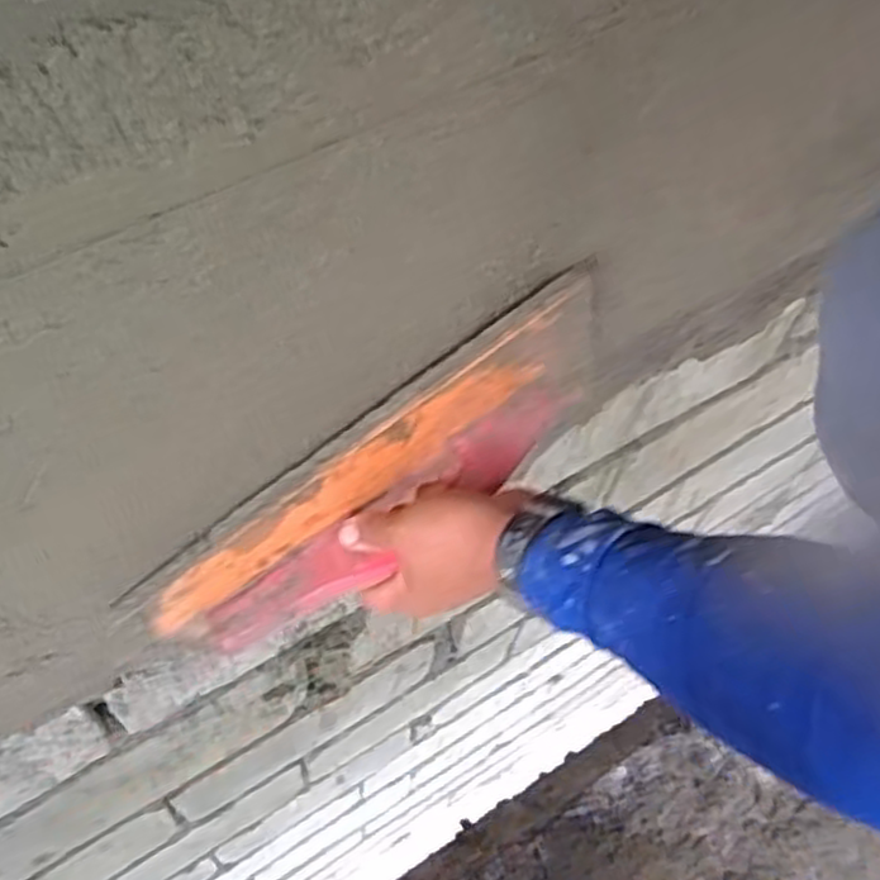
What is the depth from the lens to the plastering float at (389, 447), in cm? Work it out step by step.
Edge pixels: (153, 637), (591, 318)
True span parallel to the image plane ≈ 34.4 cm
Span in pixels = sqrt((591 - 153)^2 + (637 - 318)^2) = 542 px
Focal length ≈ 880 px
Distance = focal length * true span / span in pixels = 880 * 34.4 / 542 = 55.9 cm
